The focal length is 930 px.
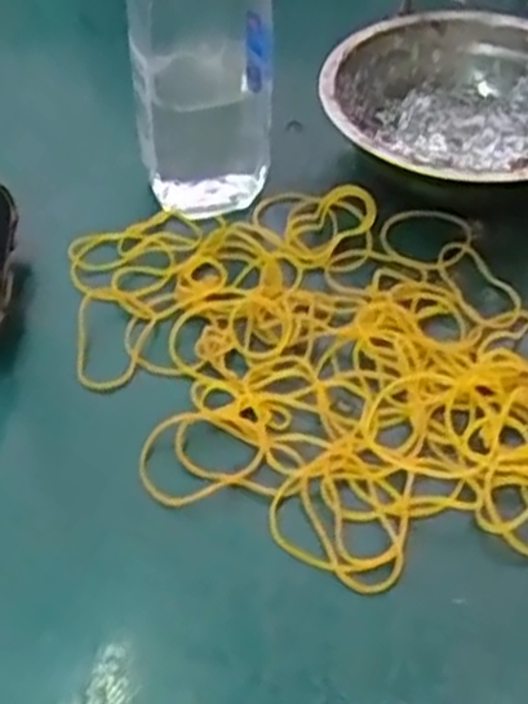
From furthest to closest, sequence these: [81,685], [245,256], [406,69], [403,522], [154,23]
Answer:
1. [406,69]
2. [245,256]
3. [154,23]
4. [403,522]
5. [81,685]

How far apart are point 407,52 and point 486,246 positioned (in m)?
0.109

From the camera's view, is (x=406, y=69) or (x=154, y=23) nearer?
(x=154, y=23)

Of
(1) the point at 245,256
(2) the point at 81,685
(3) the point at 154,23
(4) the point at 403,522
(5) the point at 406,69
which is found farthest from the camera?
(5) the point at 406,69

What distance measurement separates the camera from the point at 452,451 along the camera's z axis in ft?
1.082

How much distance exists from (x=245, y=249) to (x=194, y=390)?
79 millimetres

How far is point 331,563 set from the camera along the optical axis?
0.301 meters

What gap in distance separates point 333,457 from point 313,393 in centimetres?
2.9

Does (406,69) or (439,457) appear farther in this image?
(406,69)

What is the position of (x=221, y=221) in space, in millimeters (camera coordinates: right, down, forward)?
(-19, -57, 405)

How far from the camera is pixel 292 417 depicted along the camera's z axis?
1.107ft

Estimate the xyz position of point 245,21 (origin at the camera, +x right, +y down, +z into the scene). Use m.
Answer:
(-0.007, -0.136, 0.375)

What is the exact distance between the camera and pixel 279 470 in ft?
1.055

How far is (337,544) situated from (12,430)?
126mm

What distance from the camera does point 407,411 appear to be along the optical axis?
0.338m

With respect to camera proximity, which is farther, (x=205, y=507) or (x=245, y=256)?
(x=245, y=256)

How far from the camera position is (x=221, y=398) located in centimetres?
34.1

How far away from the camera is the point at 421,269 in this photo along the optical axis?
38.5 cm

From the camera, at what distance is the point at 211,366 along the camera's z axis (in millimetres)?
353

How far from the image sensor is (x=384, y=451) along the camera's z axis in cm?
32.4

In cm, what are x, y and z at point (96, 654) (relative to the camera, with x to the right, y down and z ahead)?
(-5.1, 9.1, 28.2)

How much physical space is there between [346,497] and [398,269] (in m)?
0.113
